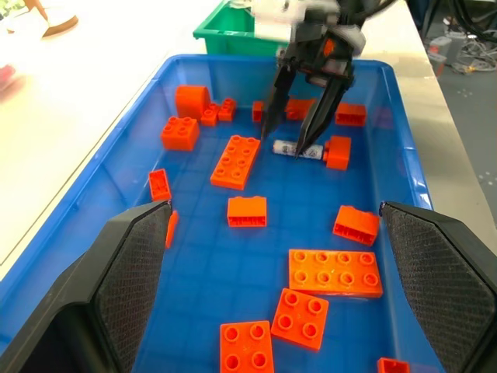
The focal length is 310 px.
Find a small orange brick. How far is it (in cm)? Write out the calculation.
Location: (336, 152)
Edges: (324, 151), (350, 154)
Size in the image = sqrt((350 - 324)**2 + (154 - 151)**2) = 26 px
Actual size ~ 2.3 cm
Depth = focal length * actual size / size in the image = 310 * 2.3 / 26 = 27.4 cm
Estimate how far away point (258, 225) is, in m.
0.244
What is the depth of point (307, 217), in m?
0.249
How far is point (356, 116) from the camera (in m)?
0.316
